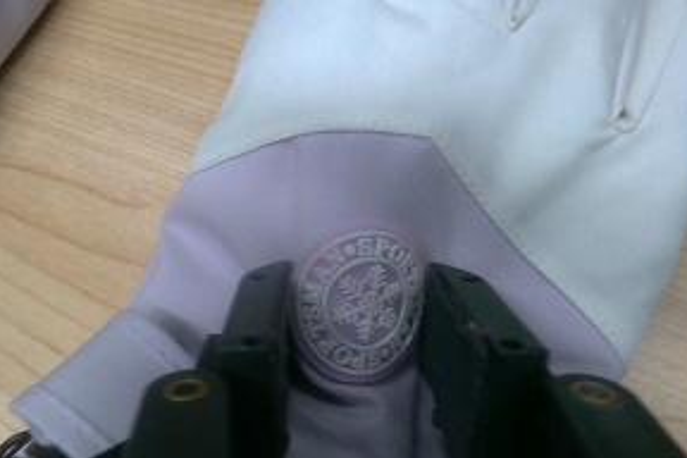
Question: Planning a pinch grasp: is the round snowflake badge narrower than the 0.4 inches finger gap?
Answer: No.

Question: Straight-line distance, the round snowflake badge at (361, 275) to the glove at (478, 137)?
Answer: 1.3 inches.

